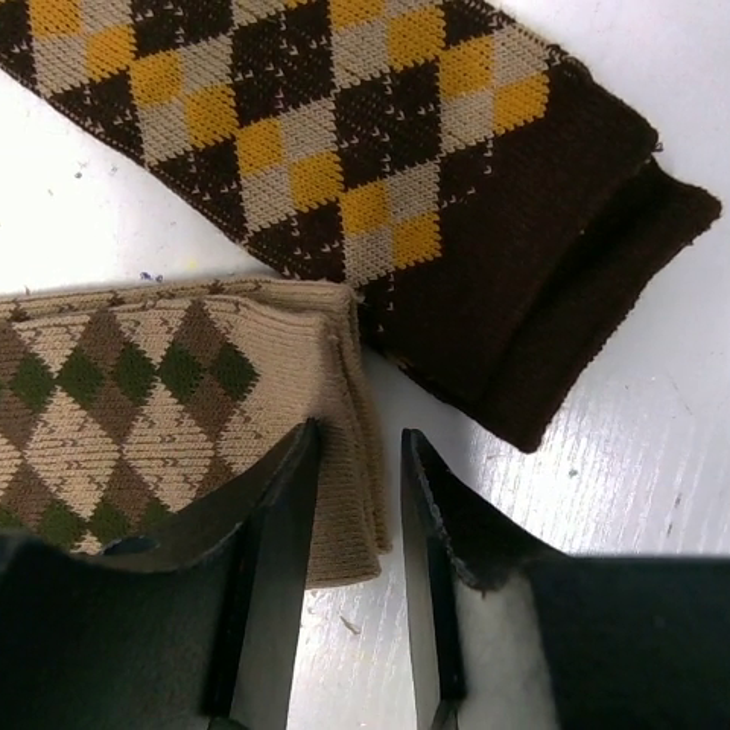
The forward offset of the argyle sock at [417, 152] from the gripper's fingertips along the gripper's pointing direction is 0.045 m.
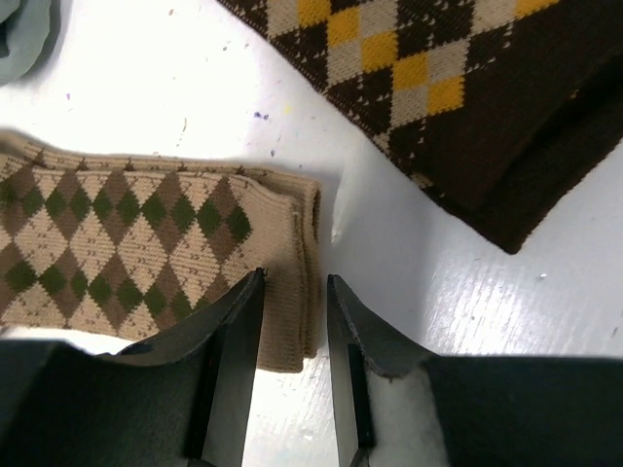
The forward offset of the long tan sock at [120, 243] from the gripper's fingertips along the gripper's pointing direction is 0.025 m.
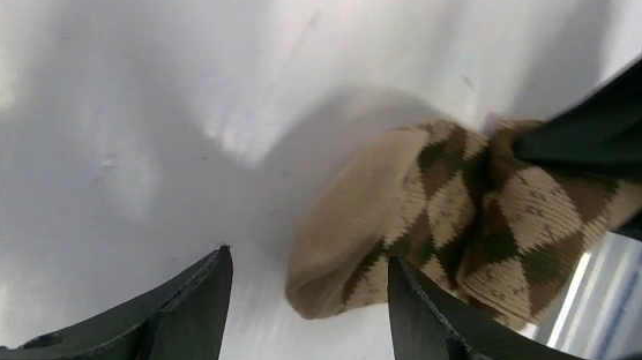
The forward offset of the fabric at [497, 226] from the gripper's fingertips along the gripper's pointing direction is 0.023 m.
